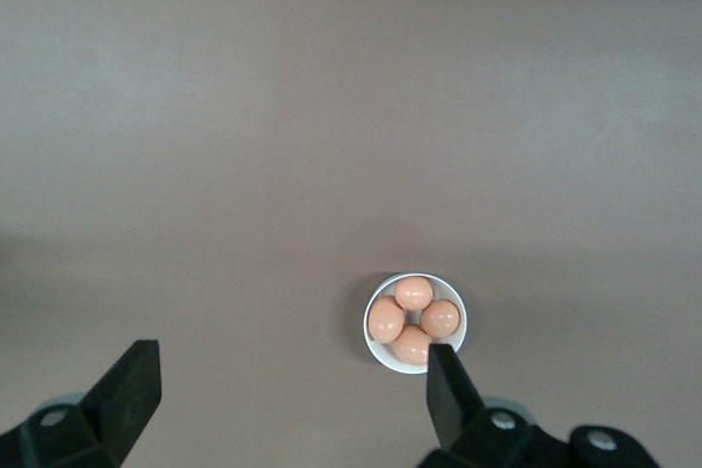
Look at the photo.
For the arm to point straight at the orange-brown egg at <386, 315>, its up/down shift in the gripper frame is 12.6cm down.
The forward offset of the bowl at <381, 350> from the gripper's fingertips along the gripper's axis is 34.6cm.
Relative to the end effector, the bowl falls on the right.
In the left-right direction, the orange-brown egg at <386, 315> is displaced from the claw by 8.1cm right.
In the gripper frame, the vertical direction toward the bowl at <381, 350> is down.
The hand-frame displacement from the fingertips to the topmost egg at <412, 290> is 11.0cm right, 9.7cm down and 34.0cm forward.
